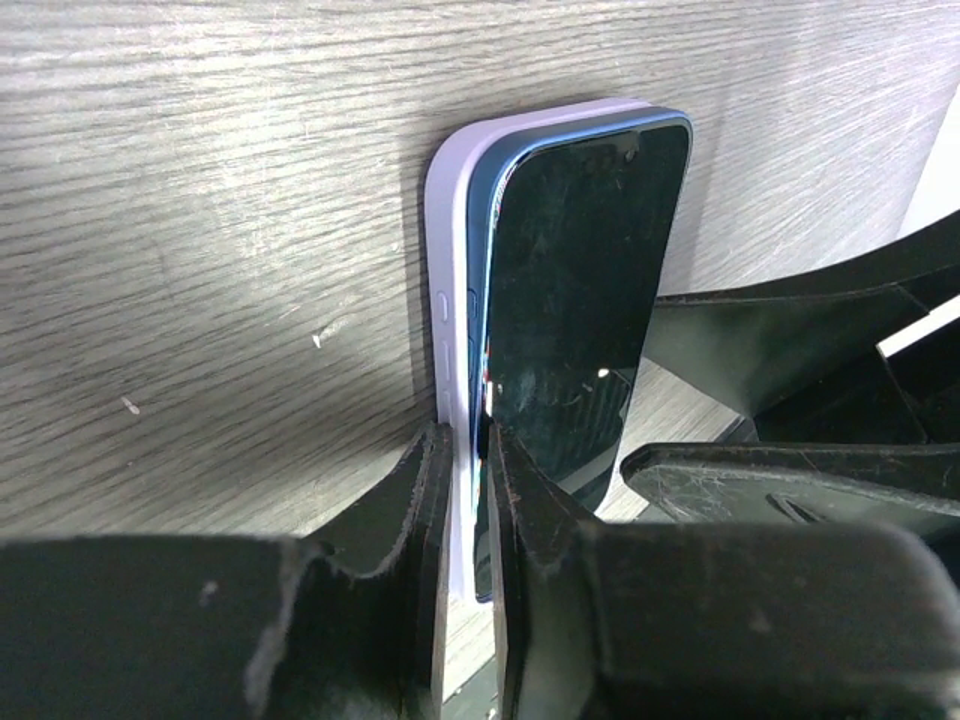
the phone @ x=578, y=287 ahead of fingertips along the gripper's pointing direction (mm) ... 23
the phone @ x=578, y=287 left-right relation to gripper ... right
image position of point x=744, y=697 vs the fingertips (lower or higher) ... lower
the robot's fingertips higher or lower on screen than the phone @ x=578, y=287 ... lower
